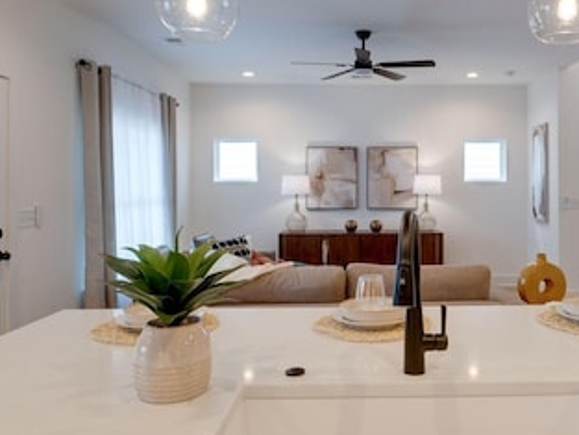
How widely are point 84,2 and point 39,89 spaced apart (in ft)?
2.37

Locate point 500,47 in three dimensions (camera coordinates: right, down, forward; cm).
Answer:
(197, -159, 415)

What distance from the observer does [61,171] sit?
12.3ft

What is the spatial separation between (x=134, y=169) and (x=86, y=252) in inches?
40.0

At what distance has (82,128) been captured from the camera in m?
3.96

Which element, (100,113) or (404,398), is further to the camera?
(100,113)

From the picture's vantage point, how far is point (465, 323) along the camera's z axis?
4.96 feet

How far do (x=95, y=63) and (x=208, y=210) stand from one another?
2.68m

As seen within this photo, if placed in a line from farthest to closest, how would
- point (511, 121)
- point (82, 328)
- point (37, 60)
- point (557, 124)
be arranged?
point (511, 121)
point (557, 124)
point (37, 60)
point (82, 328)

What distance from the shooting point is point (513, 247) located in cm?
597

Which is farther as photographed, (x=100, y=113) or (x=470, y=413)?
(x=100, y=113)

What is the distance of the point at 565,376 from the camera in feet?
3.49

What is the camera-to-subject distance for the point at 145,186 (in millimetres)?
4935

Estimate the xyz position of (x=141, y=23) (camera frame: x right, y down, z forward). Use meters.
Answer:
(-1.16, -1.60, 4.07)

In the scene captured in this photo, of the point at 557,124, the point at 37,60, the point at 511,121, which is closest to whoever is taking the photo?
the point at 37,60

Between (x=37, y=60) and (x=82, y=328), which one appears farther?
(x=37, y=60)

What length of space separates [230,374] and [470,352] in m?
0.61

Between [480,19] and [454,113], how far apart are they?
8.47 feet

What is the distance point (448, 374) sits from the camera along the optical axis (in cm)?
112

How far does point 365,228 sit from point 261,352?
16.2 ft

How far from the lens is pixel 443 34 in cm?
387

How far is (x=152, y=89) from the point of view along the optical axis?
5.16 meters

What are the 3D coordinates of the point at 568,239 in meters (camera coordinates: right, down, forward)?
(3.13, 0.25, 5.04)
